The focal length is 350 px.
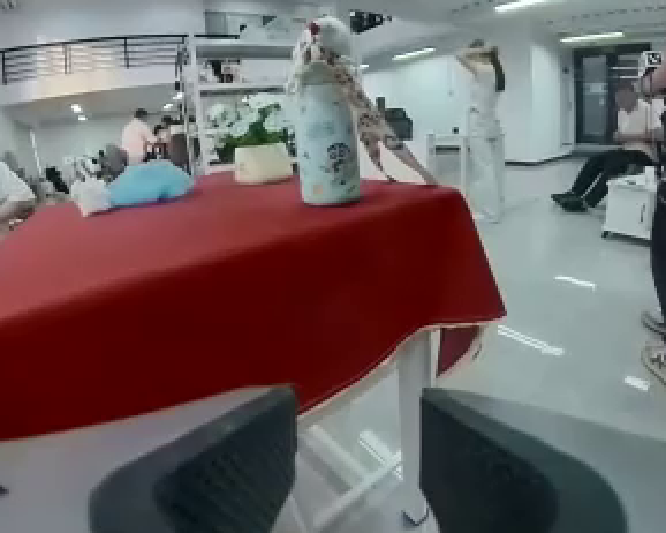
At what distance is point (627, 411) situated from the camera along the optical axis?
86.3 cm

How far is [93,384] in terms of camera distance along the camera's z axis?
228mm

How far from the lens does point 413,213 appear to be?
0.39m

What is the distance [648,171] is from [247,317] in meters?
2.97

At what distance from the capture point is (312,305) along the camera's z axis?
1.062 ft

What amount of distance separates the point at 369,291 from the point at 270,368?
0.13 meters

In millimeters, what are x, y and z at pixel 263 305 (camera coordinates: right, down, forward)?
(-59, 34, 297)

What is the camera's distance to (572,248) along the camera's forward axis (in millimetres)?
2087

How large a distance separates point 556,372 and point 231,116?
1318 mm

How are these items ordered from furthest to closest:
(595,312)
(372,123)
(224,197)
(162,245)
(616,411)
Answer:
(595,312), (616,411), (224,197), (372,123), (162,245)

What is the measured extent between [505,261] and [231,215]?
2053 millimetres

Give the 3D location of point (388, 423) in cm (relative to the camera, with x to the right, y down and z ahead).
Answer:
(17.3, 51.3, 108.9)

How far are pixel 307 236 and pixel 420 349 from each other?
0.30 metres

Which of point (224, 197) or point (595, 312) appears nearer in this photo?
point (224, 197)

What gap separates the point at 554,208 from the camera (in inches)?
118.03

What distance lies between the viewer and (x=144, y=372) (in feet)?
0.81

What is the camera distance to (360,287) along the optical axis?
354 millimetres

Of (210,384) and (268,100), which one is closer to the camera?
(210,384)

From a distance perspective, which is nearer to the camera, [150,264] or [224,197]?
[150,264]

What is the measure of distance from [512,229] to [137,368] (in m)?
2.88

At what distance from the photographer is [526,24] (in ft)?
13.08

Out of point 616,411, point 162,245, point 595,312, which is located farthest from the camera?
point 595,312

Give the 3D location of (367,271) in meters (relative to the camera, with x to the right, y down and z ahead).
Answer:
(0.035, 0.005, 0.357)
